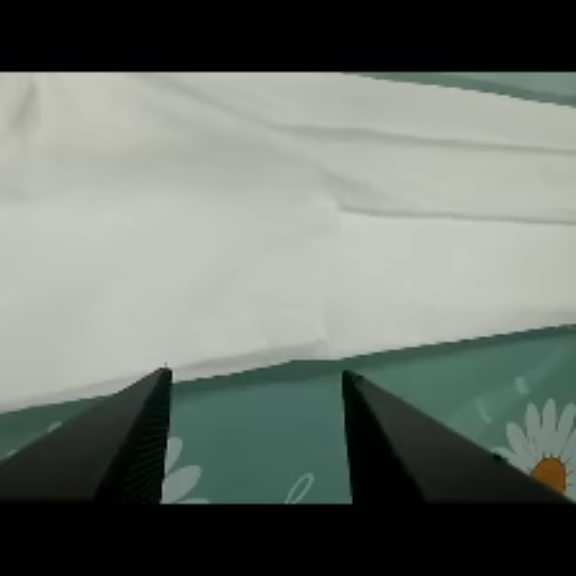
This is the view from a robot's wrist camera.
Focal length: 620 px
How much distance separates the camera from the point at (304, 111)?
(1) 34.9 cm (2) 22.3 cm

1

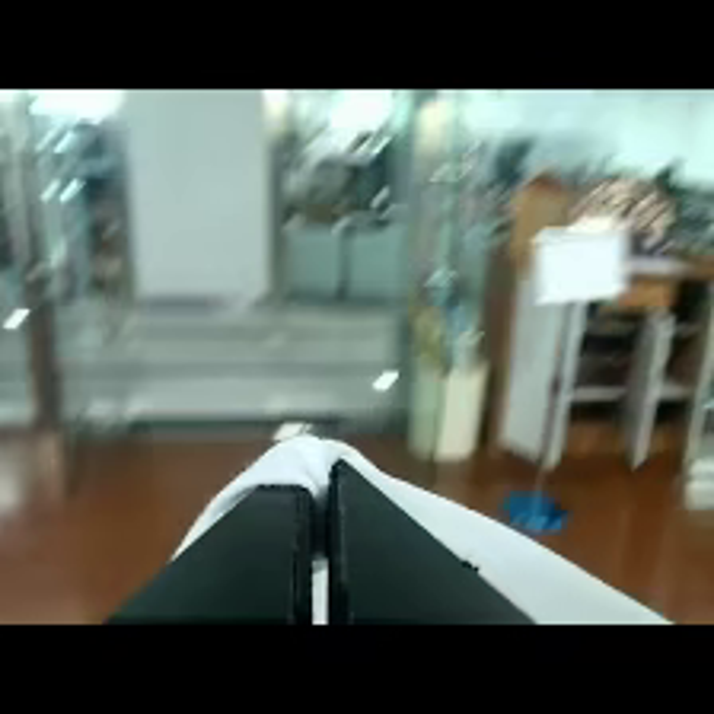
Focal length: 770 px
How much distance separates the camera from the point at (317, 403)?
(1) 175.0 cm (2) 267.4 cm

1

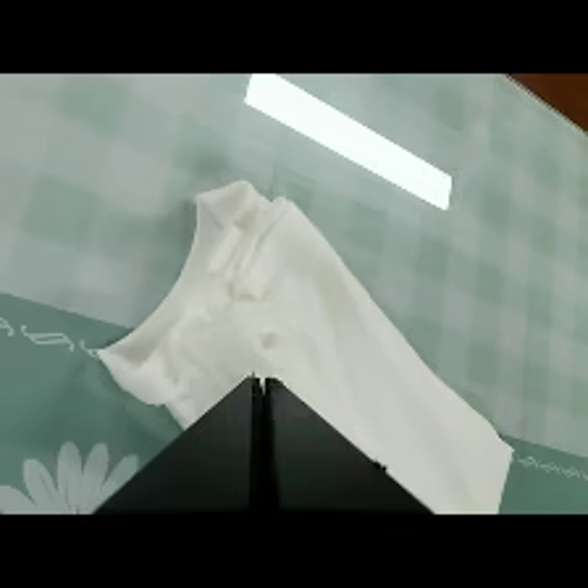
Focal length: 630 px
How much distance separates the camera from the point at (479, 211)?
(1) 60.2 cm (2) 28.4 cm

1

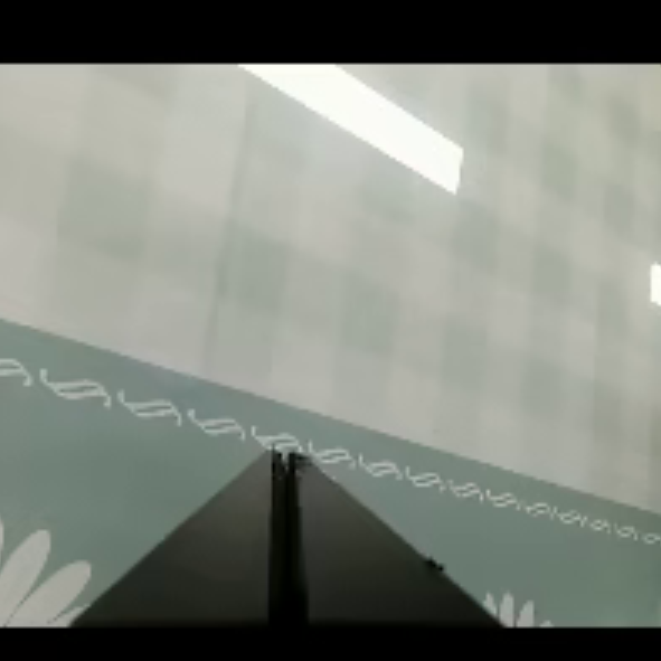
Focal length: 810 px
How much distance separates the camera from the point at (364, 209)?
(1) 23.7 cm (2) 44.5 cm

2

